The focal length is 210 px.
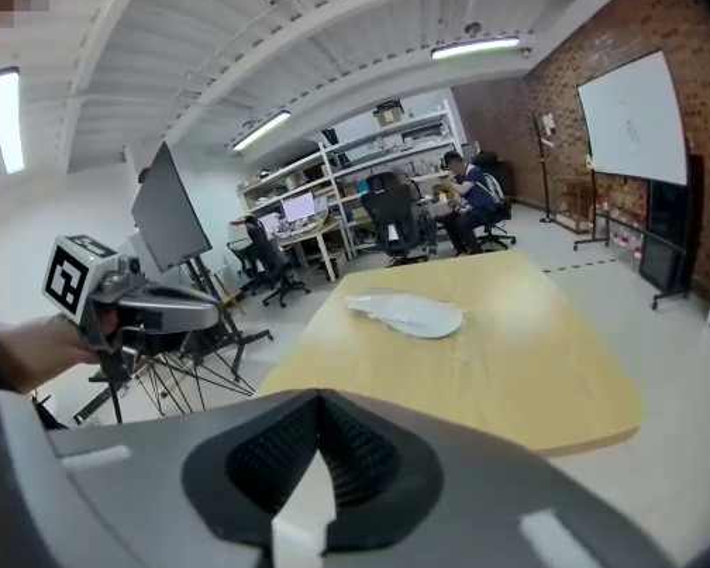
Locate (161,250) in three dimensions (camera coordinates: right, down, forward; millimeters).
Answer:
(-1636, -295, 1361)

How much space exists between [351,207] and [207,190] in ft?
8.12

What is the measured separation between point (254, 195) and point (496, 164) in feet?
13.56

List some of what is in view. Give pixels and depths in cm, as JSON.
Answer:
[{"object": "bag", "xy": [409, 315], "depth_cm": 44.8}]

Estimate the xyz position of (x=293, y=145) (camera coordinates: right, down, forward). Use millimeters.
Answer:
(-1194, -2870, 3808)

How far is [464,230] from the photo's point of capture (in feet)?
7.04

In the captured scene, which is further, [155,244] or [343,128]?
[343,128]

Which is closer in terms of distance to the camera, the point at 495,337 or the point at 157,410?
the point at 495,337

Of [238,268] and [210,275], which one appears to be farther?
[238,268]

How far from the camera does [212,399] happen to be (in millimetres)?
1292

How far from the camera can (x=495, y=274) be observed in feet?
1.76

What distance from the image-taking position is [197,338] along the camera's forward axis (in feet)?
6.02

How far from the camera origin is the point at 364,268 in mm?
3098

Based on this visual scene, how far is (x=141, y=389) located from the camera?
144.3 centimetres

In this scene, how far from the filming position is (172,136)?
1940 mm

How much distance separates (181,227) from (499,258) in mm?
1634

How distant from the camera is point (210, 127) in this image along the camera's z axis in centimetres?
246.0

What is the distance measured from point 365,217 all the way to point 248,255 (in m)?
1.83
